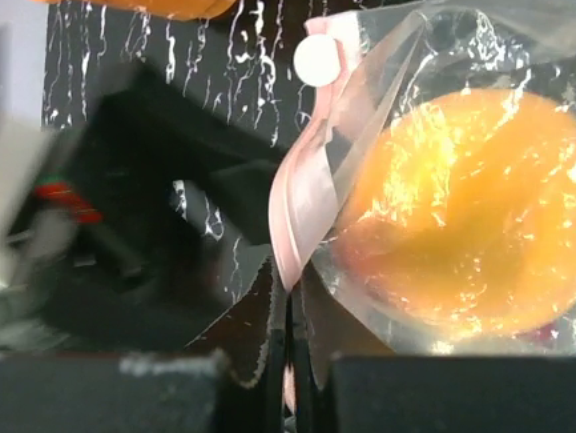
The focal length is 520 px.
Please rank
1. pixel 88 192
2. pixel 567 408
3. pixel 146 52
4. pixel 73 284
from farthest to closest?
pixel 146 52 → pixel 88 192 → pixel 73 284 → pixel 567 408

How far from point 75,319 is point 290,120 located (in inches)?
13.40

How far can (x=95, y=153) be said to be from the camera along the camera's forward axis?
172 mm

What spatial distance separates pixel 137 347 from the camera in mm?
146

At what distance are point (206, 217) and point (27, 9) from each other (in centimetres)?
45.7

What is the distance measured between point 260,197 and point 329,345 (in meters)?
0.128

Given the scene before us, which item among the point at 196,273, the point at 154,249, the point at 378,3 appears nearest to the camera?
the point at 154,249

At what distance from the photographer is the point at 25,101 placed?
75.0cm

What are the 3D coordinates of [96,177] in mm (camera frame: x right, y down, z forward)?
(-62, -13, 169)

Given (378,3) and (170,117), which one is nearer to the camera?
(170,117)

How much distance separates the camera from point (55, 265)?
0.139m

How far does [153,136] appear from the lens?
0.189 meters

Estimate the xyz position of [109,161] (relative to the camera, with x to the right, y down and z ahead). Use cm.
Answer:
(-6.1, -1.9, 17.8)

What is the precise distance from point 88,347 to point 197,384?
0.116 meters

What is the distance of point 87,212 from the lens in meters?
0.165

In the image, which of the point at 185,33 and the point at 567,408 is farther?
the point at 185,33

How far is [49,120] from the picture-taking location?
2.402ft

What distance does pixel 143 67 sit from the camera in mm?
184

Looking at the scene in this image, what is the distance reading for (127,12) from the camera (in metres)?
0.602

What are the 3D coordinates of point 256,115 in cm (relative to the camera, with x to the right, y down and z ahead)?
(-2.9, -9.4, 48.0)

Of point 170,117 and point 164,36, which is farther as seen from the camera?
point 164,36

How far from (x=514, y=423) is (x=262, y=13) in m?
0.480

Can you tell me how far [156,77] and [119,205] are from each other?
48 millimetres
